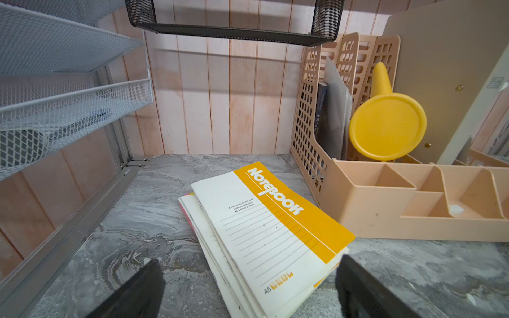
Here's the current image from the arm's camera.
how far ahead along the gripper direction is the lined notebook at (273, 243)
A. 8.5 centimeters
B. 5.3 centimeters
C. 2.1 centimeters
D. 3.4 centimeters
A
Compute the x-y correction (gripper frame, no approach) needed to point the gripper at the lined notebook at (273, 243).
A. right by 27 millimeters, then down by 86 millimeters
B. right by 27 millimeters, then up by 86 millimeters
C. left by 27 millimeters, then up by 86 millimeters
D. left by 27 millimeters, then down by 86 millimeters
A
